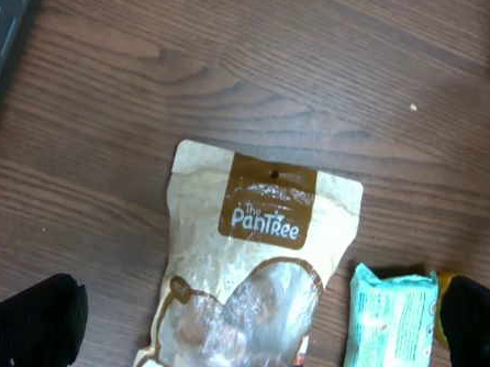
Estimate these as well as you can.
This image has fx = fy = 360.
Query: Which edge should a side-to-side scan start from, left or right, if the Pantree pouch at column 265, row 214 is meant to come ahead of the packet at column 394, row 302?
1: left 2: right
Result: 1
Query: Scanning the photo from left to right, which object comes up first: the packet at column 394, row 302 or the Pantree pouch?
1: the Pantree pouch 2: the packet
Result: 1
